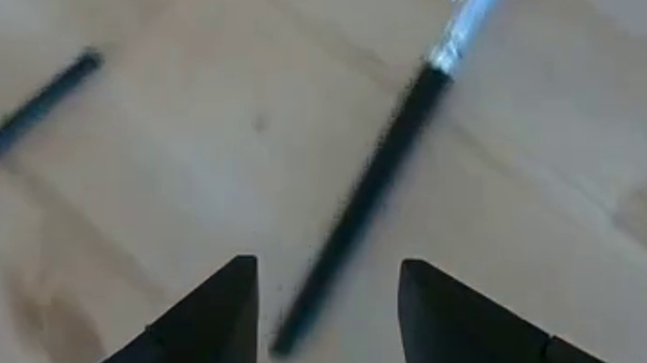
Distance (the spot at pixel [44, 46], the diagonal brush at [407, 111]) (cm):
11.0
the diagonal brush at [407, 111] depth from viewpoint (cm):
14.9
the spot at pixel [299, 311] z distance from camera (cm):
15.1
